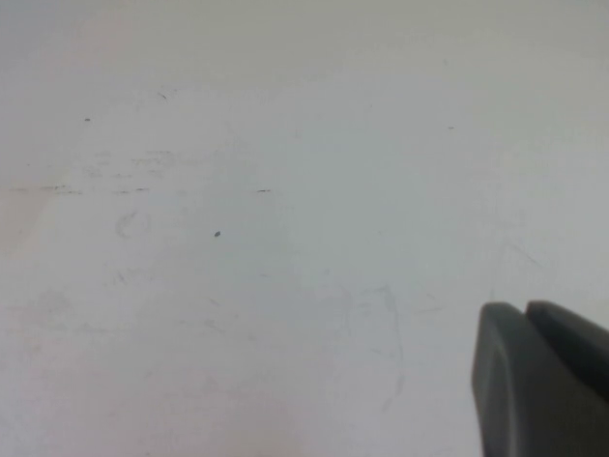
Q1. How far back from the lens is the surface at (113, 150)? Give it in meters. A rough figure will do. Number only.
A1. 0.41

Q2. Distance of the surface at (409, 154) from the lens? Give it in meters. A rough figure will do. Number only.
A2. 0.40

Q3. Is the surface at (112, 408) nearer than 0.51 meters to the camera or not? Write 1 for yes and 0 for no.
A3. 1

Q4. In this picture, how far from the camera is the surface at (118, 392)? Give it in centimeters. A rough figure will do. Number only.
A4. 26

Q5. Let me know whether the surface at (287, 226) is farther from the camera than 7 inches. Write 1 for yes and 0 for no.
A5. 1

